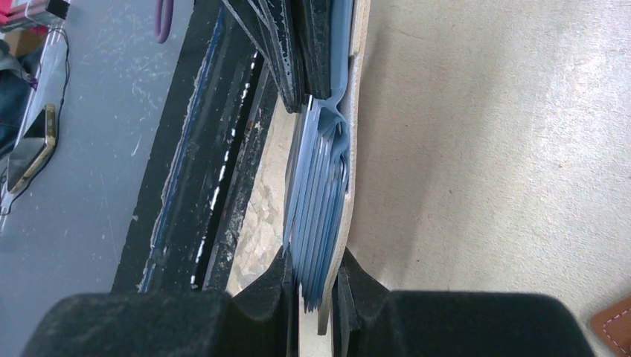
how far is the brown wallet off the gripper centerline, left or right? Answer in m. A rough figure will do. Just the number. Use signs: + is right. 0.11
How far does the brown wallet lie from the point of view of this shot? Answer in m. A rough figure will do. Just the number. 0.12
